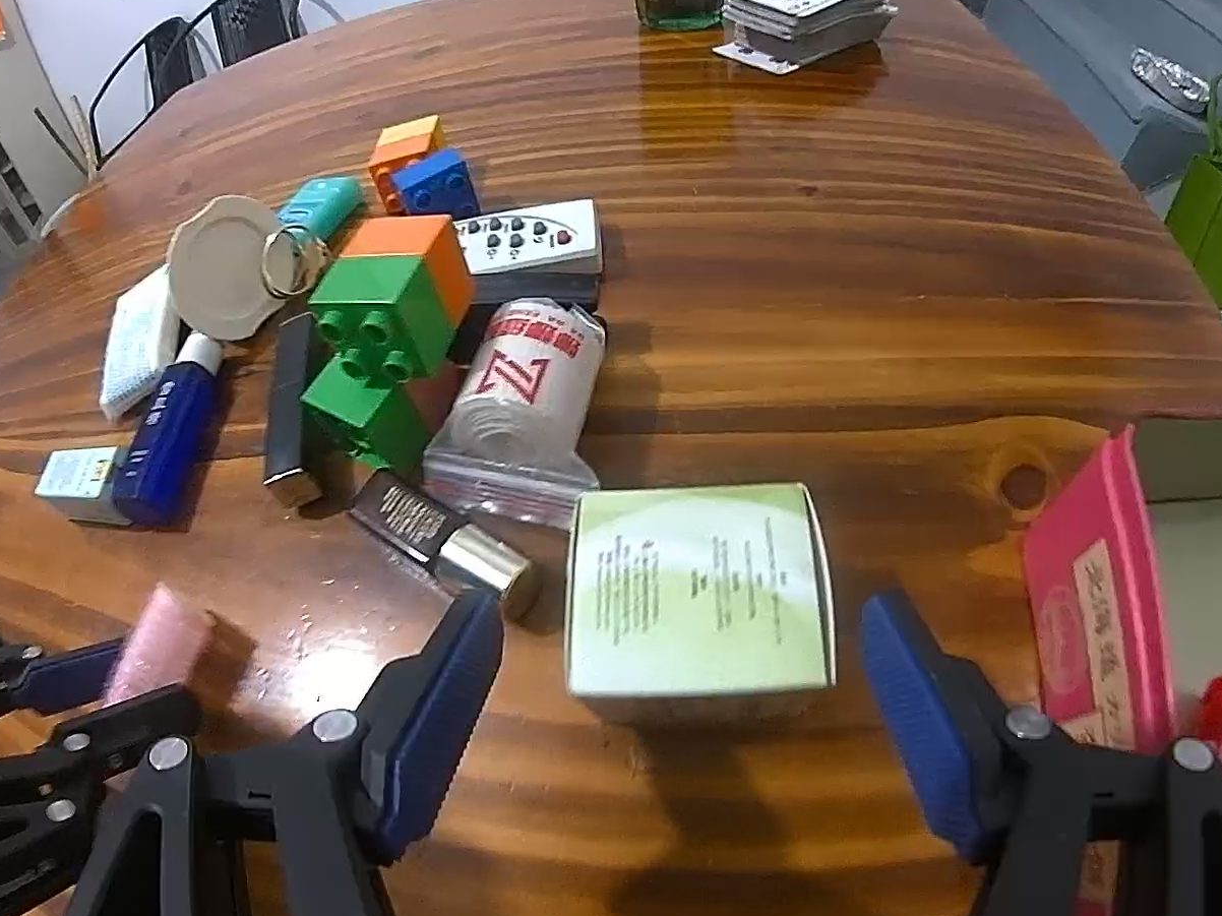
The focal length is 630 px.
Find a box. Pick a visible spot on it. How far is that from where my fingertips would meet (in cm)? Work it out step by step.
Where the fingertips would meet: pixel (686, 609), depth ≈ 12.9 cm
Box: pixel (700, 597), depth ≈ 11.9 cm
Ahead = object depth - fingertip depth = 11.9 - 12.9 = -1.0 cm
Right of the fingertips ≈ 0.3 cm
Down from the fingertips ≈ -0.6 cm
Distance = √(ahead² + right² + down²) = √((-1.0)² + 0.3² + (-0.6)²) = 1.2 cm
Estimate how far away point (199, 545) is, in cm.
17.7
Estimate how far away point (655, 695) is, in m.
0.110
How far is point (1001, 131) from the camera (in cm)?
30.0
